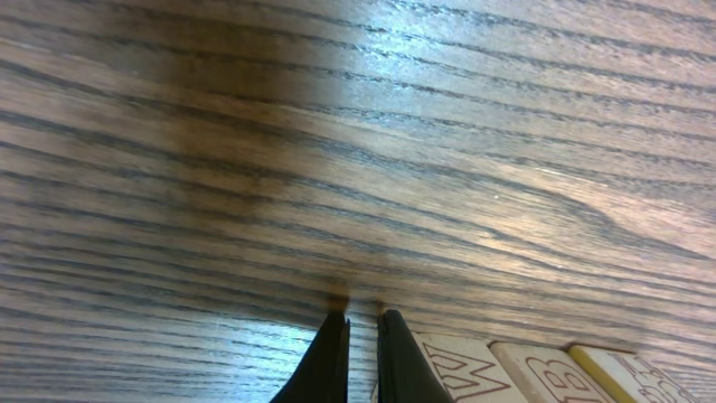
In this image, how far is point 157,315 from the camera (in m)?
0.090

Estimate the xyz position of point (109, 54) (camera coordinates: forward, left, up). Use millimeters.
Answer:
(70, 49, 29)

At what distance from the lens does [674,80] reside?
3.72 inches

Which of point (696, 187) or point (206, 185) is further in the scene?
point (696, 187)

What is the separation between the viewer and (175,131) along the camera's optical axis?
7.7cm

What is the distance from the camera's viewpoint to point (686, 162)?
0.104 metres

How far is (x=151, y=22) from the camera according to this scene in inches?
2.76

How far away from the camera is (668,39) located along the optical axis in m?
0.091

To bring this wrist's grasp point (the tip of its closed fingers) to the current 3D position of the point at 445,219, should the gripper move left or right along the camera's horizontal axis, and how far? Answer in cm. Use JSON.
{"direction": "right", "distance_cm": 2.4}

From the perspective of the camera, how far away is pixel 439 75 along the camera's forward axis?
0.083 metres

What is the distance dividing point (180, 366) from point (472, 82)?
10.3 centimetres

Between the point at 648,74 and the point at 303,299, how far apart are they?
107mm

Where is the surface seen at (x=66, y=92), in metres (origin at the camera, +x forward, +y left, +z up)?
(0.071, 0.058, 0.022)

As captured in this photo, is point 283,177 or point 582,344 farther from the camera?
point 582,344

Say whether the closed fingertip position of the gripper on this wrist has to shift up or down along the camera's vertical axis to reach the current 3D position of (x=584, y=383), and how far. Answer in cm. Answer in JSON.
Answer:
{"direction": "down", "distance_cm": 1.8}

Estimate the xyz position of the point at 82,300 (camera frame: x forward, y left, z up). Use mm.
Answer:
(85, 65, -23)

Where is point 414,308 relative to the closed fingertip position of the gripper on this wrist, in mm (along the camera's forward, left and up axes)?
(8, -17, 4)

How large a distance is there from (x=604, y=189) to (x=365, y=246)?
0.070m

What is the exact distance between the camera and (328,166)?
3.36 inches

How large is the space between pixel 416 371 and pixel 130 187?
7.0cm

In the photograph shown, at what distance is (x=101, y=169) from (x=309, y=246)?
1.90 inches

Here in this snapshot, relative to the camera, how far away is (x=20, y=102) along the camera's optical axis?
0.230ft

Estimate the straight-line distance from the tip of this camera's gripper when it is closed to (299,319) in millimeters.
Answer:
15

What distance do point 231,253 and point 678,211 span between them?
0.427ft
